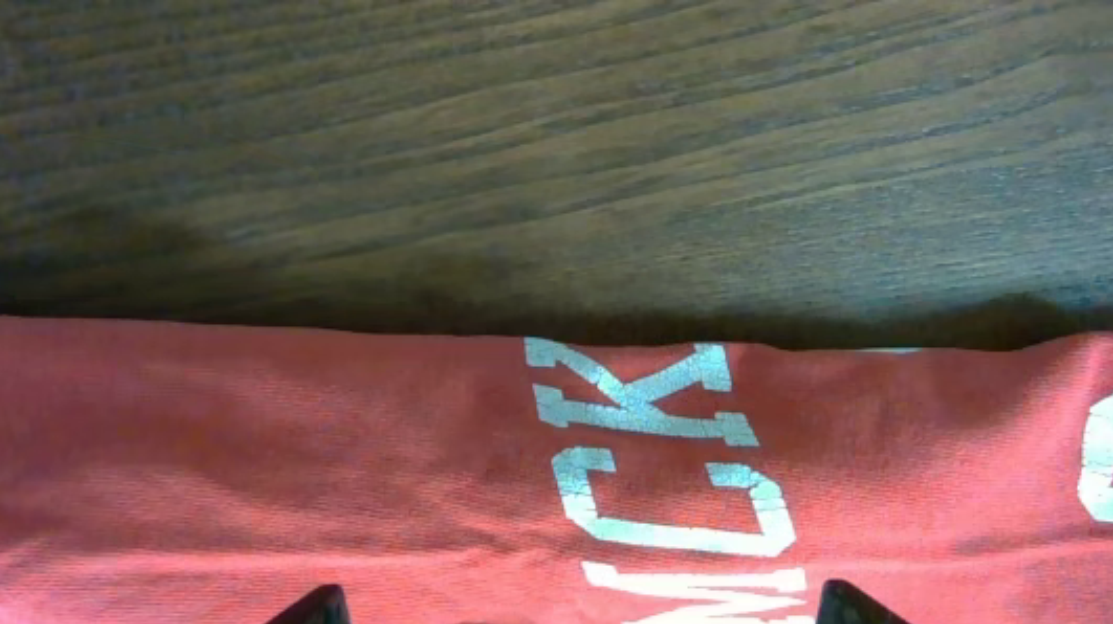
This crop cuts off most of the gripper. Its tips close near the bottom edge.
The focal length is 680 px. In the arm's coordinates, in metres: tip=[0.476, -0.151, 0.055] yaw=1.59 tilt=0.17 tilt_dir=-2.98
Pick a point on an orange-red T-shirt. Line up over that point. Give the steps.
Orange-red T-shirt: pixel (579, 514)
Going straight down, the gripper lands at: (588, 522)
Gap right in the image ≈ -0.002 m
Gap up in the image ≈ 0.001 m
Image right, in the arm's axes = (cos(yaw), sin(yaw)) = (cos(1.59), sin(1.59)) = (-0.019, 1.000)
Image up, in the arm's axes = (-sin(yaw), cos(yaw)) = (-1.000, -0.019)
Move = gap right × image right + gap up × image up = -0.002 × (-0.019, 1.000) + 0.001 × (-1.000, -0.019) = (-0.001, -0.002) m
Goal = tip + move = (0.476, -0.151) + (-0.001, -0.002) = (0.475, -0.153) m
Distance to move = √((-0.001)² + (-0.002)²) = 0.002 m
Lined up before the move (within 0.02 m)? 0.002 < 0.02, so yes
